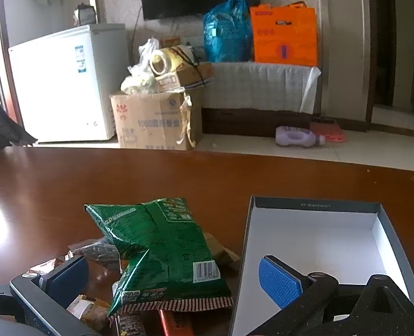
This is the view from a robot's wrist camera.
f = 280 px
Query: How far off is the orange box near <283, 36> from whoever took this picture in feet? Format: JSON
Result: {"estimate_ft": 5.3}
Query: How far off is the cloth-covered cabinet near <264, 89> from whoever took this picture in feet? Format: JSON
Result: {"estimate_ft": 5.9}
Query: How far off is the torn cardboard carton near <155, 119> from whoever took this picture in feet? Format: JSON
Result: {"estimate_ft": 5.4}
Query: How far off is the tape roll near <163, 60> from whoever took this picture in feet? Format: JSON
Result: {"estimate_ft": 5.1}
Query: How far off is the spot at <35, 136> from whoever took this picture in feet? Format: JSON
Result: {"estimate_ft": 7.0}
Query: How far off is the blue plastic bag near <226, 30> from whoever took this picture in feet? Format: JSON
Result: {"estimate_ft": 5.7}
